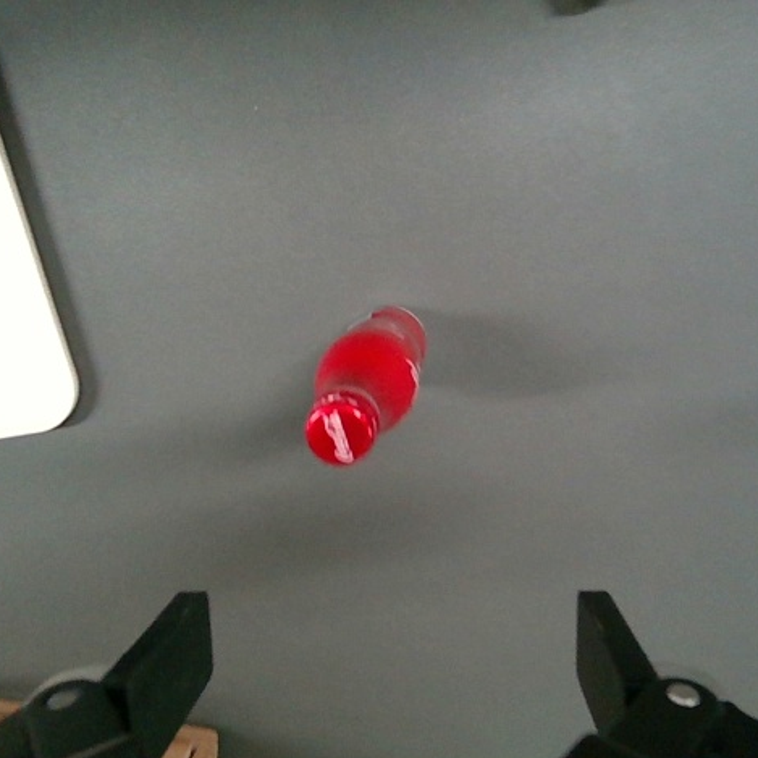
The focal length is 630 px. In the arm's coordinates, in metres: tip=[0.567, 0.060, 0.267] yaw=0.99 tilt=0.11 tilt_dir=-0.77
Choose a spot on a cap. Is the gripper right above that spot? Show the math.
Cap: at (340, 429)
Going straight down, the gripper lands at: (420, 374)
Error right in the picture ~ -0.024 m
Error up in the picture ~ 0.020 m, after correcting for the viewing angle (in raw pixels, the point is below the landing spot)
Picture right, in the arm's axes = (cos(yaw), sin(yaw)) = (cos(0.99), sin(0.99)) = (0.549, 0.836)
Picture up, in the arm's axes = (-sin(yaw), cos(yaw)) = (-0.836, 0.549)
Move = error right * picture right + error up * picture up = -0.024 * (0.549, 0.836) + 0.020 * (-0.836, 0.549) = (-0.030, -0.009) m
Target = tip + move = (0.567, 0.060) + (-0.030, -0.009) = (0.537, 0.051) m
Length of the move = sqrt((-0.030)**2 + (-0.009)**2) = 0.031 m
Lined up (within 0.02 m)? 0.031 >= 0.02, so no
